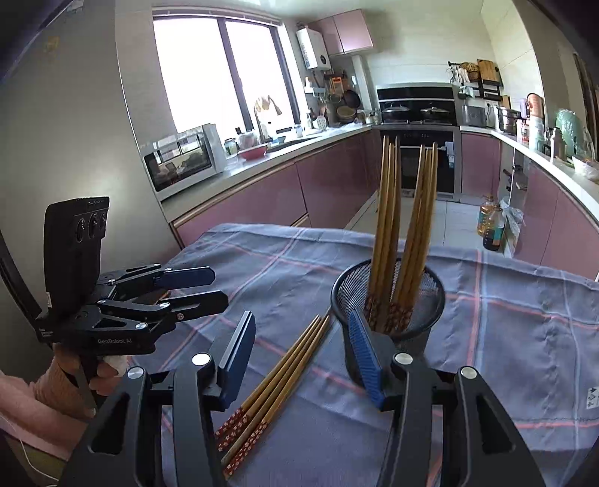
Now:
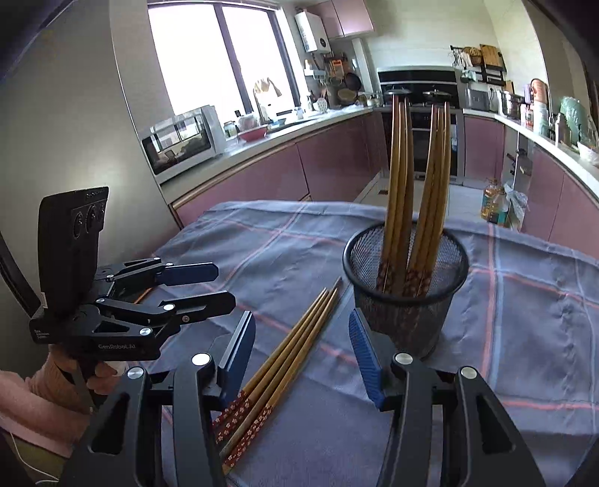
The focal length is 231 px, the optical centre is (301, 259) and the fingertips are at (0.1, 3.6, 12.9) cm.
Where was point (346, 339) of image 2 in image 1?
[336, 361]
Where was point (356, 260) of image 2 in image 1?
[345, 293]
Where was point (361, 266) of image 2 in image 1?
[348, 299]
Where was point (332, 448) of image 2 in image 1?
[323, 466]
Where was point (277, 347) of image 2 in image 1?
[272, 368]
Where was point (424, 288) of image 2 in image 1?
[406, 320]
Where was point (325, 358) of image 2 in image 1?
[316, 380]
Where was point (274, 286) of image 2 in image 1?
[271, 311]
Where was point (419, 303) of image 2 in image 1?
[399, 337]
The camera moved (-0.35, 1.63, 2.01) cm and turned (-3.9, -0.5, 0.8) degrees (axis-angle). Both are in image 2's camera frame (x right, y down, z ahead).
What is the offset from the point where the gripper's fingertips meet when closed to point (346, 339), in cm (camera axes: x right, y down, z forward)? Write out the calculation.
Match in image 1: (336, 361)
Lens distortion: small
Corrected for the turn = (336, 361) rotated by (3.9, 0.5, -0.8) degrees = (338, 342)
Disparity in x = 338 - 346 = -8 px, too small to triangulate
Depth ≈ 21.0 cm
Right of the camera ≈ 4.4 cm
Down from the camera ≈ 7.8 cm
From the fingertips = (right, down, depth) - fingertips = (4.4, 7.8, 21.0) - (0.1, 3.6, 12.9) = (4.3, 4.2, 8.1) cm
Between the fingers? no
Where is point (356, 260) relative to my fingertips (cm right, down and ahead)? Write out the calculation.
Match in image 1: (345, 293)
Lens distortion: too large to triangulate
Depth ≈ 16.7 cm
Right of the camera = (x - centre x) * depth / focal length = (356 - 301) * 16.7 / 231 = 4.0 cm
Down from the camera = (y - centre y) * depth / focal length = (260 - 259) * 16.7 / 231 = 0.1 cm
From the fingertips = (right, down, depth) - fingertips = (4.0, 0.1, 16.7) - (0.1, 3.6, 12.9) = (3.9, -3.5, 3.8) cm
Between the fingers? no
